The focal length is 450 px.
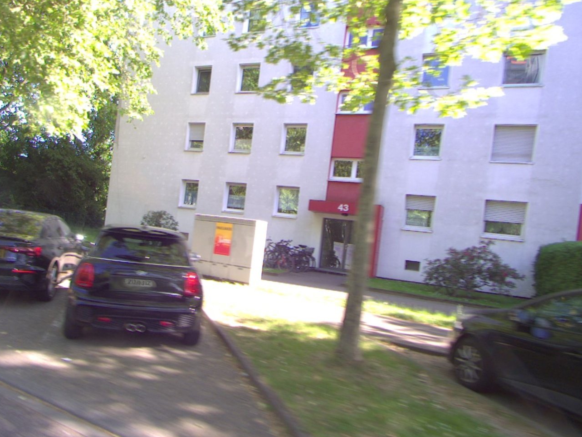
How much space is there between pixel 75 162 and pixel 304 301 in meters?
28.8

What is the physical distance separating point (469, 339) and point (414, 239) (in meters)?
13.1

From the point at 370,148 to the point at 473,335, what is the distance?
105 inches

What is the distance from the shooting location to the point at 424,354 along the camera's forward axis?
7006mm

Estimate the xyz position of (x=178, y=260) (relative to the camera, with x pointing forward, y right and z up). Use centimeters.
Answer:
(538, -138, -50)

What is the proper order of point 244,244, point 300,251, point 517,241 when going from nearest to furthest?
point 244,244 → point 517,241 → point 300,251

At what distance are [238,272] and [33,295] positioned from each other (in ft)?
17.4

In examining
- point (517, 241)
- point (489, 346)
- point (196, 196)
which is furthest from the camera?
point (196, 196)

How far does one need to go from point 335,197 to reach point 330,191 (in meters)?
0.35

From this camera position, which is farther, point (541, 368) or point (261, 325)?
point (261, 325)

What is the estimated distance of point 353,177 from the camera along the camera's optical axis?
65.0 feet

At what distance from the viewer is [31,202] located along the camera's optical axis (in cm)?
3318

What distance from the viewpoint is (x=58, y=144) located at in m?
33.4

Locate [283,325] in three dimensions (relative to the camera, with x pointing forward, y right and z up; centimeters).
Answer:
(714, -12, -165)

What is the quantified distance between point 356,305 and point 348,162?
17395 mm

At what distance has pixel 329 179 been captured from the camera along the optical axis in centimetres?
2004

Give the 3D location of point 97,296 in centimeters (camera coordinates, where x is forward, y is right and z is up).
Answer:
(492, -222, -86)

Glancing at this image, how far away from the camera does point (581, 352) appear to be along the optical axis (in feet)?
14.2

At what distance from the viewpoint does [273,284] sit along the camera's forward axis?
12.8m

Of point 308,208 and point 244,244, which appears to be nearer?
point 244,244

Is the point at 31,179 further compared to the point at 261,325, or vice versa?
the point at 31,179

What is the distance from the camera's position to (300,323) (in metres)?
7.58

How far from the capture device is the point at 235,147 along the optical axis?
2175 centimetres
